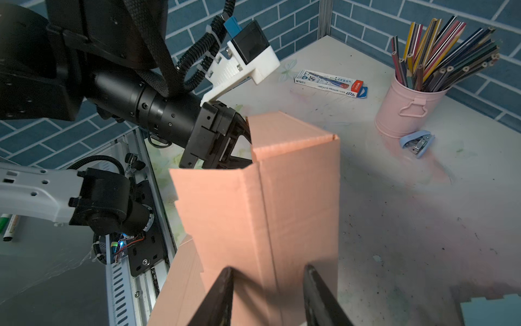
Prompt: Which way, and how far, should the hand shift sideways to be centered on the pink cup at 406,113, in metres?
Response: 0.282 m to the right

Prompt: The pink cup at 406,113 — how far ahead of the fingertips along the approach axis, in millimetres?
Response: ~307 mm

